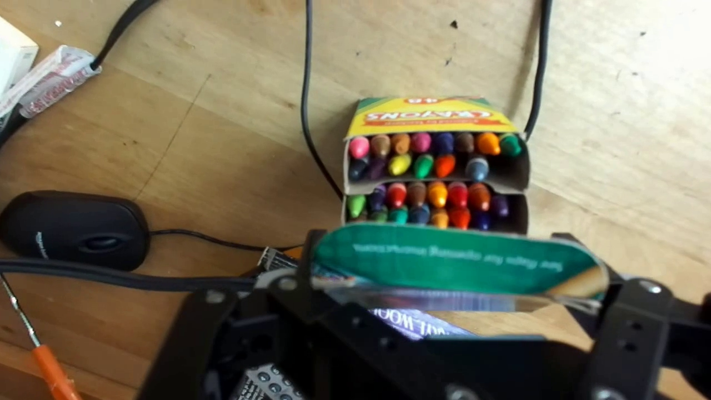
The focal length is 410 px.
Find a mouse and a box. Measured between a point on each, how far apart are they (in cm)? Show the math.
Mouse: at (85, 228), depth ≈ 27.3 cm
Box: at (460, 114), depth ≈ 19.6 cm
Gap in the image plane ≈ 23.9 cm
Depth gap = 27.3 - 19.6 = 7.7 cm
Total distance = √(gap in the image plane² + depth gap²) = √(23.9² + 7.7²) = 25.1 cm
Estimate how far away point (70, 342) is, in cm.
35.3
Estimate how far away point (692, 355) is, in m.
0.112
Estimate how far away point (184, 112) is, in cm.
26.1
